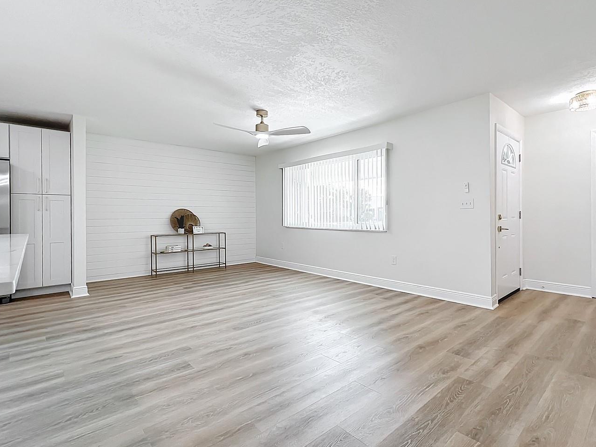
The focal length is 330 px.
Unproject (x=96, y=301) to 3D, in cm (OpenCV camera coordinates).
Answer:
(-266, 104, 465)

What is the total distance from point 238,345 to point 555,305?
376 cm

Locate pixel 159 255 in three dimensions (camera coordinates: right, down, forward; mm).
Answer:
(-2719, 639, 6834)

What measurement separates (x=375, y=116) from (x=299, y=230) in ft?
9.55

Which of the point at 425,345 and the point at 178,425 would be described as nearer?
the point at 178,425

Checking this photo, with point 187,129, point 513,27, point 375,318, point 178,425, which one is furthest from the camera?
point 187,129

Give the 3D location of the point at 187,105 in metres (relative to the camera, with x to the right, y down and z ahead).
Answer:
(-1.41, -1.53, 4.40)

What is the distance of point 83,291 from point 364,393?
4579 millimetres

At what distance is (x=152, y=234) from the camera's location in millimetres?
6743

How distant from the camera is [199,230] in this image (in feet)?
23.3

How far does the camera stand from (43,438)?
6.00ft

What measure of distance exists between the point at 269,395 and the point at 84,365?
60.3 inches

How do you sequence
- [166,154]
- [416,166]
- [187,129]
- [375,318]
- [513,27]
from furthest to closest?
[166,154] → [187,129] → [416,166] → [375,318] → [513,27]

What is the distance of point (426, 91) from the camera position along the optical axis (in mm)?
3676

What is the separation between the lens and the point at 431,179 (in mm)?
4333

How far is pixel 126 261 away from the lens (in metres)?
6.48

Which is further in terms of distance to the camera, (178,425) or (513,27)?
(513,27)

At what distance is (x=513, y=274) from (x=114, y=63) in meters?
5.38

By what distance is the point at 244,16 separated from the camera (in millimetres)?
2377

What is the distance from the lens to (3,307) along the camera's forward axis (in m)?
4.49

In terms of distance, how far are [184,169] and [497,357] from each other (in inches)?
254

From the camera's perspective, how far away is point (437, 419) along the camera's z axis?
1768 mm

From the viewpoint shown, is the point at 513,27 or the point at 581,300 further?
the point at 581,300
